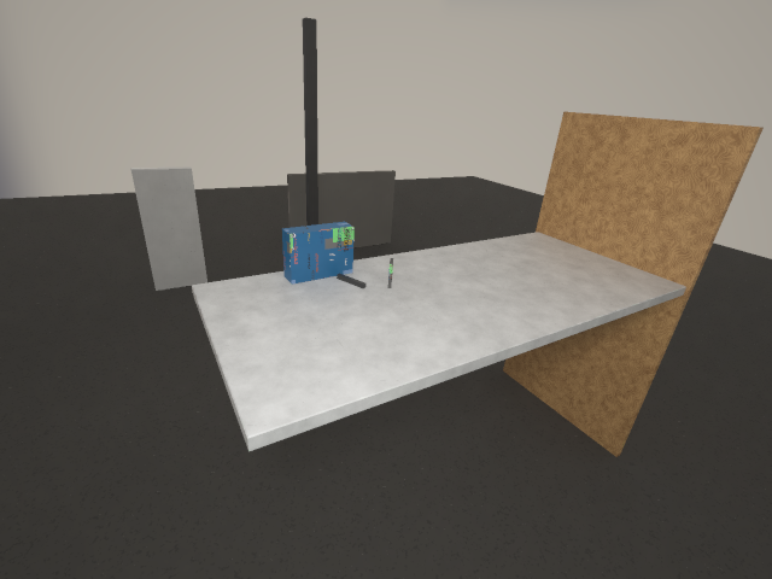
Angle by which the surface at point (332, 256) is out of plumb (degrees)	0
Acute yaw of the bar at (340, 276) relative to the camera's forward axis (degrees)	56
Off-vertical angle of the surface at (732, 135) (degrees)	0
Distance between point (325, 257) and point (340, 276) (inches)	2.6
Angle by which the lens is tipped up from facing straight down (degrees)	64
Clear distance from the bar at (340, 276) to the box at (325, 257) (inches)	0.4
